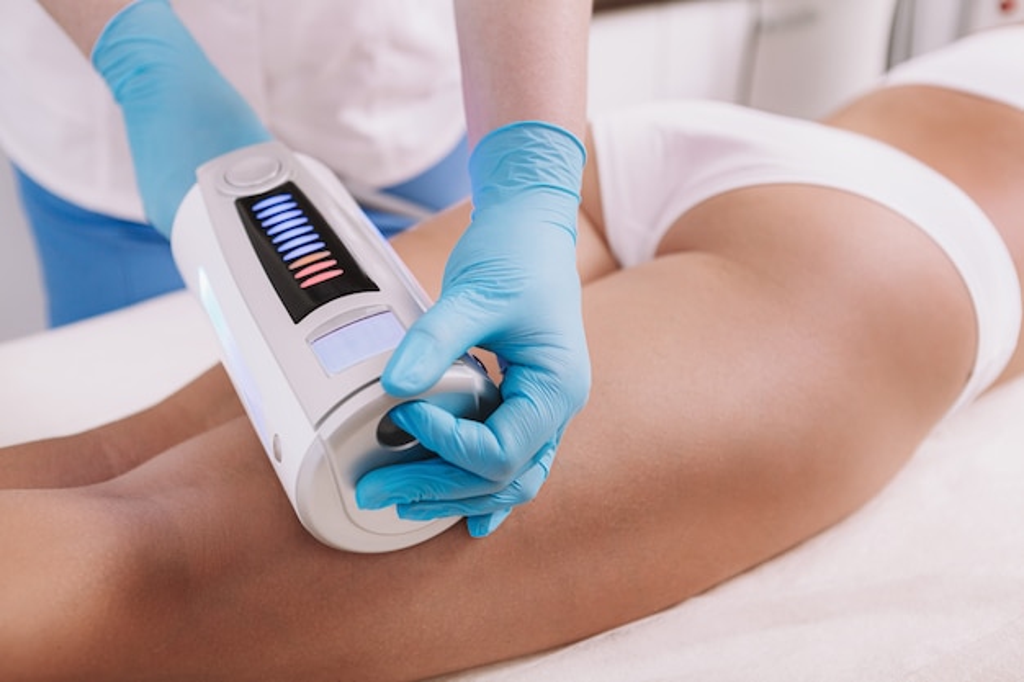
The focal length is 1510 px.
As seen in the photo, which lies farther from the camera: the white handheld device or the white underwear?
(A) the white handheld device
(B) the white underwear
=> (B) the white underwear
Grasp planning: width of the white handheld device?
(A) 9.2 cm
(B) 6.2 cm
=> (A) 9.2 cm
